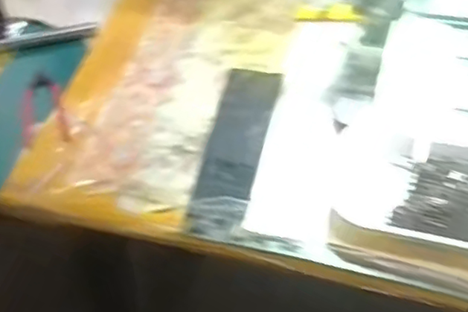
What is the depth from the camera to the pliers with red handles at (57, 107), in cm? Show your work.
Edges: (32, 79), (32, 143)
True size across the view ≈ 6.3 cm
Size in pixels = 143 − 79 = 64 px
Focal length ≈ 570 px
Depth = focal length × true size / size in pixels = 570 × 6.3 / 64 = 56.1 cm
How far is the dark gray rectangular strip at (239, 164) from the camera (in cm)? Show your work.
Edges: (256, 71), (209, 237)
True size across the view ≈ 15.1 cm
Size in pixels = √((256 − 209)² + (237 − 71)²) = 173 px
Depth = focal length × true size / size in pixels = 570 × 15.1 / 173 = 49.8 cm
